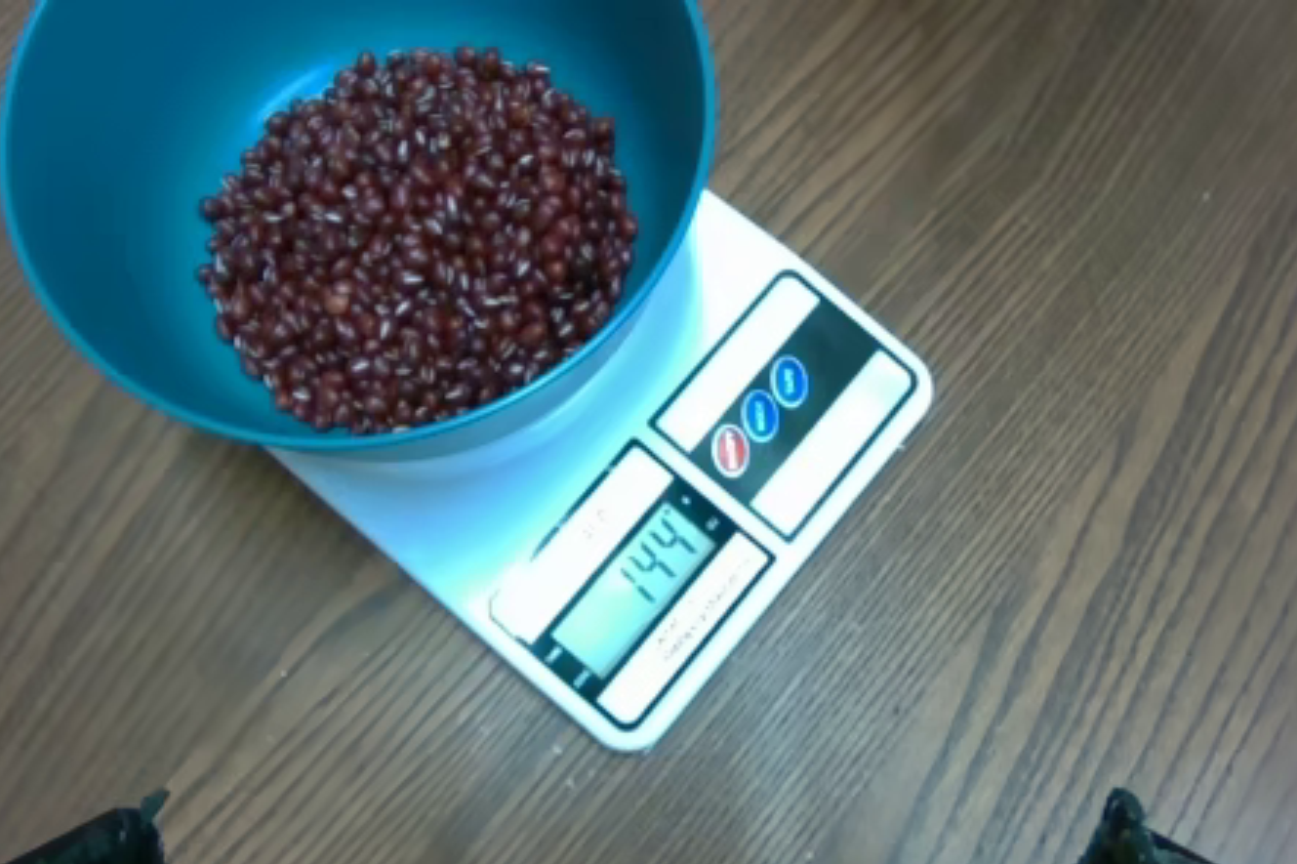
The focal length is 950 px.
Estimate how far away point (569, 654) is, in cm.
27.4
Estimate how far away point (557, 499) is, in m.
0.28
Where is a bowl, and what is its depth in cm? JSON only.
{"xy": [147, 83], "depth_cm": 25.6}
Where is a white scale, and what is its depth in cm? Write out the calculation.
Position in the image: (610, 537)
Endpoints: (454, 611), (778, 240)
Apparent size = √((778 - 454)² + (611 - 240)²) = 493 px
Actual size ≈ 15.2 cm
Depth = focal length × actual size / apparent size = 950 × 15.2 / 493 = 29.3 cm
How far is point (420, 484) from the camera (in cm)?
28.2
